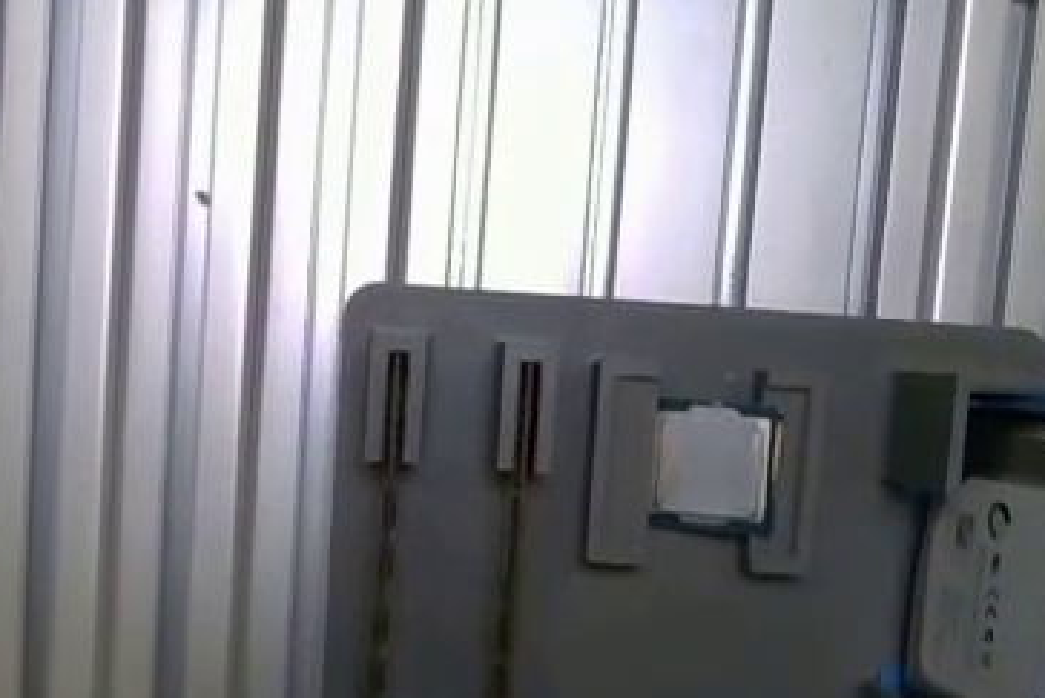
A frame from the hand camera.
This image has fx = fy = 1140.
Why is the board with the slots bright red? It isn't red; it's grey
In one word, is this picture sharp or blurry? Blurry
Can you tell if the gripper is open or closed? No, no gripper is visible
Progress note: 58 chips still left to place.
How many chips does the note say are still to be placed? The note says 58 chips are still left to place.
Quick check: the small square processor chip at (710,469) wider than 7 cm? no
